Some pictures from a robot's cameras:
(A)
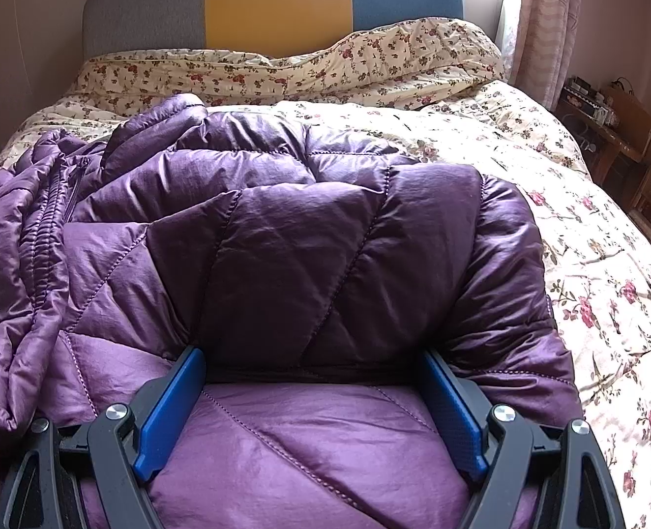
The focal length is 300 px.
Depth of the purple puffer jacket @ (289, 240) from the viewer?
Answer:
11.4 centimeters.
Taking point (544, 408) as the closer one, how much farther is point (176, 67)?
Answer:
51.6 centimeters.
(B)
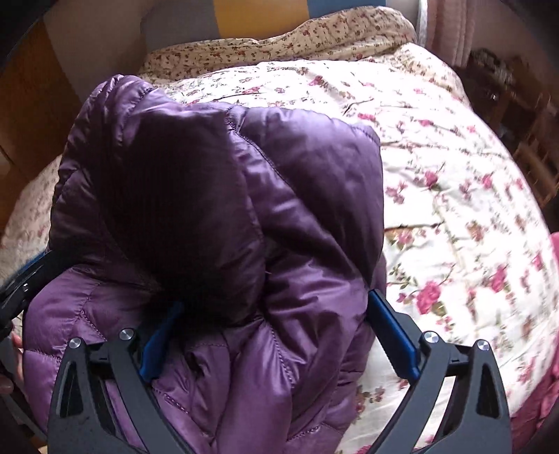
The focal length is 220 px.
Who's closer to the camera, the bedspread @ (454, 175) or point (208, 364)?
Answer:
Point (208, 364).
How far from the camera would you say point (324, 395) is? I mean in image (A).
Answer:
10.2 centimeters.
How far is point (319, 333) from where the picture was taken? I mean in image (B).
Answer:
8.1 centimeters.
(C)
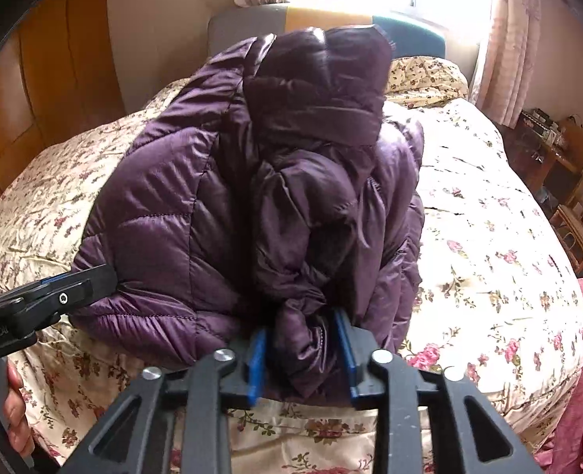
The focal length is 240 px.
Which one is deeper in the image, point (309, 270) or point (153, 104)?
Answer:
Point (153, 104).
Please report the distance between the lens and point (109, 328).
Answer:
11.2 centimeters.
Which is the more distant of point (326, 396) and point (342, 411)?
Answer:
Point (342, 411).
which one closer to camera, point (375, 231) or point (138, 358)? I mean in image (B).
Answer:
Point (138, 358).
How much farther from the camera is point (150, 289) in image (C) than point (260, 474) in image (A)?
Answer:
5.6 centimeters.
